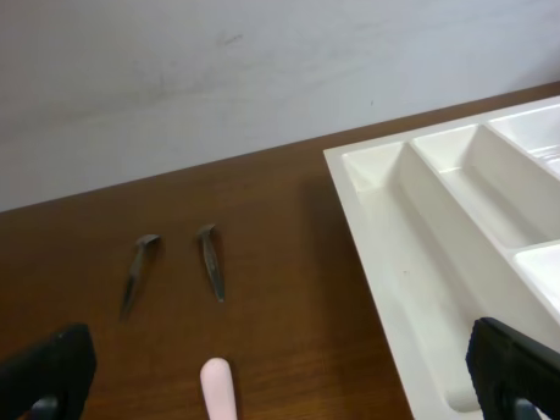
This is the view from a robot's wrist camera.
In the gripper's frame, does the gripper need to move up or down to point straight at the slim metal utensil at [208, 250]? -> down
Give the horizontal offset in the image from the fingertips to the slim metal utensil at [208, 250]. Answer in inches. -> left by 3 inches
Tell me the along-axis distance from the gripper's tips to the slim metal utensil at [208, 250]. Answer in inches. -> 11 inches
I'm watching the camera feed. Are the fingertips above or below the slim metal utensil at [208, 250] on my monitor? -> below
